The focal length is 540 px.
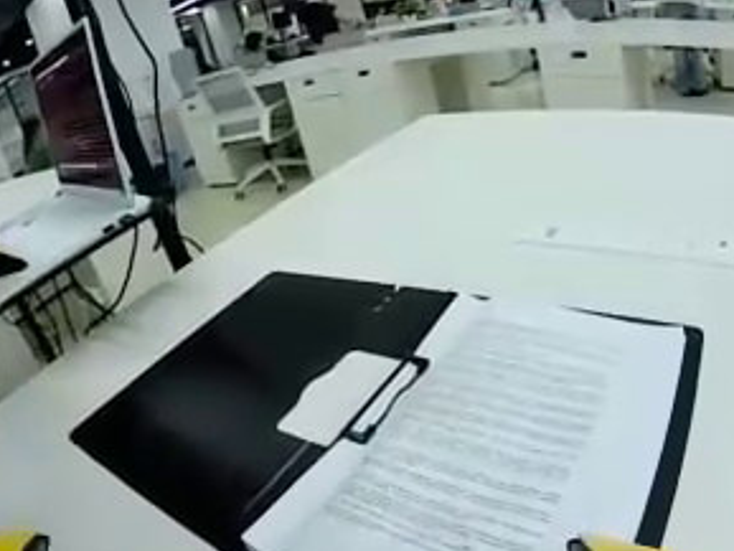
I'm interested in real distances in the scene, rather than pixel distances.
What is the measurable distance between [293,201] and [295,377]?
19.50 inches

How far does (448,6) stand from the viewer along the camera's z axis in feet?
16.779

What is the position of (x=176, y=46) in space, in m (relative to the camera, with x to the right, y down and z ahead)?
(-1.630, -2.076, 4.274)

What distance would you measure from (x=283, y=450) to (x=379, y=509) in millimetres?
106

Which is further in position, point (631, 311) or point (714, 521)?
point (631, 311)

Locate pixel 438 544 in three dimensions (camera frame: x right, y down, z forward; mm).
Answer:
(43, 148, 271)

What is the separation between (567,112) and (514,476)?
36.31 inches

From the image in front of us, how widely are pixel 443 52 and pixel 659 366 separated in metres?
2.495

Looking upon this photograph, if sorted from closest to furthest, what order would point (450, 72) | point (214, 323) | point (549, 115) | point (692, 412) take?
point (692, 412) → point (214, 323) → point (549, 115) → point (450, 72)

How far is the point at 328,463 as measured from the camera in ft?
1.144

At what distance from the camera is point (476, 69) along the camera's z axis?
3453 millimetres

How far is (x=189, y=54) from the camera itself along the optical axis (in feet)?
12.058

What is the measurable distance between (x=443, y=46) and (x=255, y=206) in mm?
1511

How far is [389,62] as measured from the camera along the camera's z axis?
264.3 cm

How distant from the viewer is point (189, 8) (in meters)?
5.051

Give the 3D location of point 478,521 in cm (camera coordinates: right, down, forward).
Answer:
(6.7, 13.8, 27.9)

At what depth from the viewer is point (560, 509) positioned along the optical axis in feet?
0.895

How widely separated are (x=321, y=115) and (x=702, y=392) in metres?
2.864

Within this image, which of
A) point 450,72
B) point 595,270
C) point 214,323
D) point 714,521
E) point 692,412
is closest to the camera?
point 714,521

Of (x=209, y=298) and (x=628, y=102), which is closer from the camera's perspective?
(x=209, y=298)

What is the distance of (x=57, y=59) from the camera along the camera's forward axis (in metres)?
0.614

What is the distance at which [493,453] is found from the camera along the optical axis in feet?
1.067

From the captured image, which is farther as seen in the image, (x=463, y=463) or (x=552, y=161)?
(x=552, y=161)
